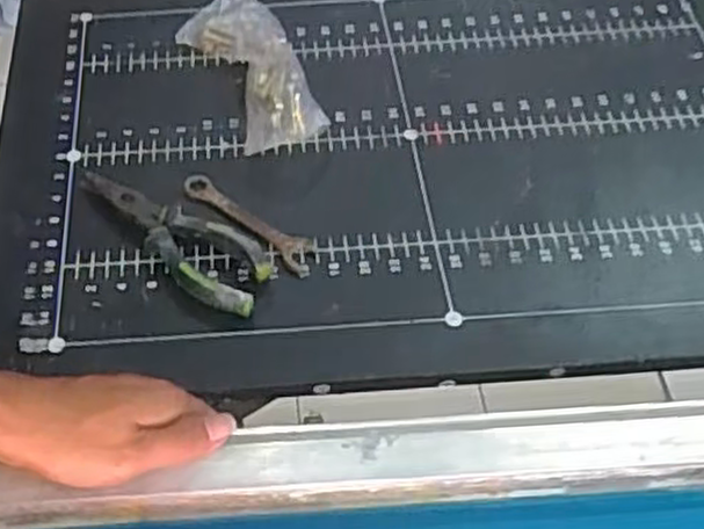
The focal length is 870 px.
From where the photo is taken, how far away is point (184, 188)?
606 mm

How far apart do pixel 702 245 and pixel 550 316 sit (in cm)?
12.4

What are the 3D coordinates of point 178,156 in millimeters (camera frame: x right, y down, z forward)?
(-130, -81, 631)

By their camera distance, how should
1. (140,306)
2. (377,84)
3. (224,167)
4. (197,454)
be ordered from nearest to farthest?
(197,454) → (140,306) → (224,167) → (377,84)

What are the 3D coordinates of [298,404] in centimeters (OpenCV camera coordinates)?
(-3.4, 8.4, 53.1)

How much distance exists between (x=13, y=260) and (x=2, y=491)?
0.179m

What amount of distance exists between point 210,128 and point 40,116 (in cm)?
13.4

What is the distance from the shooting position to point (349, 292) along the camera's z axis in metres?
0.571

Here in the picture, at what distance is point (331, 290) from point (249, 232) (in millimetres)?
69

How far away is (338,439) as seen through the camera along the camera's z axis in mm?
475

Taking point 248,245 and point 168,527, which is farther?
point 248,245

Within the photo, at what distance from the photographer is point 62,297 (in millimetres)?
553

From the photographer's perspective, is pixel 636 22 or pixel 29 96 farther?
pixel 636 22

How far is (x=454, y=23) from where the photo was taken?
72.8cm

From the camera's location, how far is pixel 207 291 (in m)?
0.540

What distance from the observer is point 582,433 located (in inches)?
19.24

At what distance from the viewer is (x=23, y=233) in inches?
22.64

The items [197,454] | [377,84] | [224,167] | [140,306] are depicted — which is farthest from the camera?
[377,84]

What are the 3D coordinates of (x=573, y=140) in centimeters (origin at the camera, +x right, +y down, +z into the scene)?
(16.3, -9.3, 66.5)

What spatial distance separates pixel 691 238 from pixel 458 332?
0.180 m

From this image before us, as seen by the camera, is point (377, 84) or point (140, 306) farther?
point (377, 84)

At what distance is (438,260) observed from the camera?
58.9 centimetres

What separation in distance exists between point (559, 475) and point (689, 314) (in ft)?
0.527
